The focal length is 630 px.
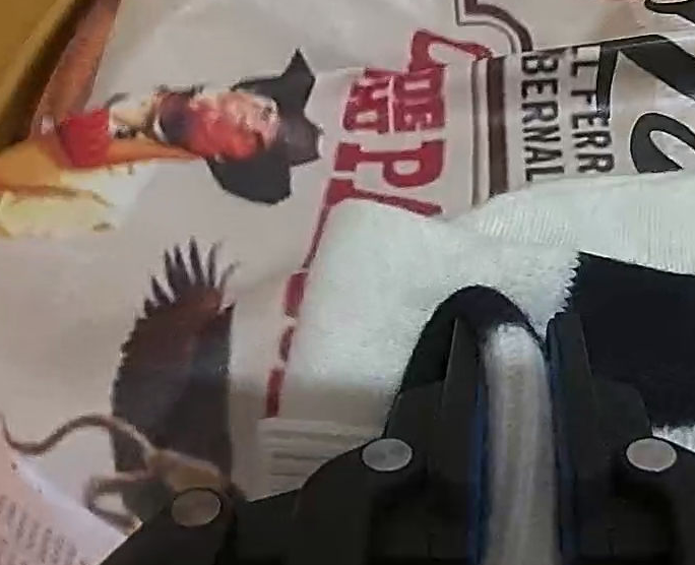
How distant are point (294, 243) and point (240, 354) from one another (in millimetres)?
43

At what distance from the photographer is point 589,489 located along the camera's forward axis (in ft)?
0.250

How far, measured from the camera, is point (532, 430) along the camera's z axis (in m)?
0.098

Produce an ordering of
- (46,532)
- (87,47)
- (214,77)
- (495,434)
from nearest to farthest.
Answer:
(495,434), (46,532), (214,77), (87,47)

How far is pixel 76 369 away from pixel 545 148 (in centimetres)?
16.0

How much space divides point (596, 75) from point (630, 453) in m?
0.158

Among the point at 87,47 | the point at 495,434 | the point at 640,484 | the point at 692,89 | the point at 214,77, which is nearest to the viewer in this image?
the point at 640,484

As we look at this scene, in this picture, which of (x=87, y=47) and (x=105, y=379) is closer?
(x=105, y=379)

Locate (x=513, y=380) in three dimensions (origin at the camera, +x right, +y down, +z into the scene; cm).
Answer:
(2.8, 1.7, 10.4)

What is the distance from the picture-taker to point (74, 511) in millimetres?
136

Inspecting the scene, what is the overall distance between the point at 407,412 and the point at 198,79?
6.35 inches

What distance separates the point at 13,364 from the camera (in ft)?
0.507

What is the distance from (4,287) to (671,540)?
17.8cm

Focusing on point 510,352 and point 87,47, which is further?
point 87,47

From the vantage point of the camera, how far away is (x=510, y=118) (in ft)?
0.672

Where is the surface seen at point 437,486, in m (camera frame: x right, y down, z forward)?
(0.011, 0.028, 0.082)

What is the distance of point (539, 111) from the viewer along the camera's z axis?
20.3 cm

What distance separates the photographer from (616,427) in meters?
0.085

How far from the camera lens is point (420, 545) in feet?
0.242

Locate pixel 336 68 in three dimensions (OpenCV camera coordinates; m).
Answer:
(-0.006, -0.079, 0.224)

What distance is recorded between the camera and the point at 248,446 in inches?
5.69

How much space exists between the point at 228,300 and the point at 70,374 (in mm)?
48

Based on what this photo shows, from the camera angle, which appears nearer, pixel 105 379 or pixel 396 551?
pixel 396 551
